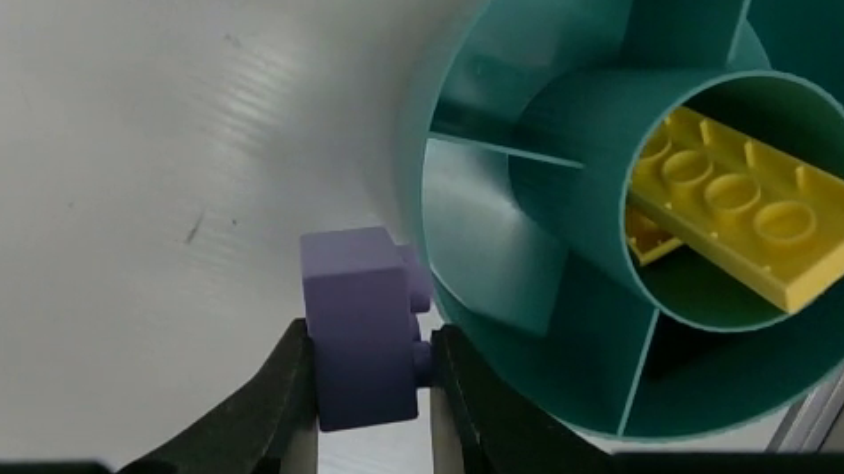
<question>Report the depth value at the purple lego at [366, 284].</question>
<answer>5.1 in</answer>
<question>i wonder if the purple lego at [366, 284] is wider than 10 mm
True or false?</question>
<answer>true</answer>
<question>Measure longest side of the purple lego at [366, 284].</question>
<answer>1.6 in</answer>
